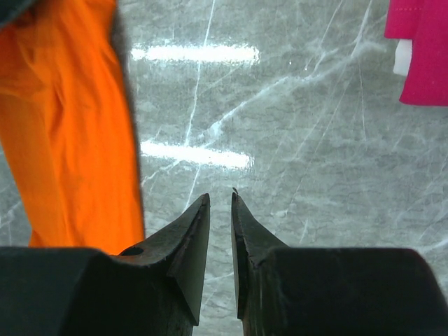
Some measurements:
If you read the photo like a line of Hebrew text, does the orange cloth seen at (67, 136) come before or after the middle?
after
Which image direction, right or left, takes a centred tool toward the orange cloth seen at (67, 136)?
left
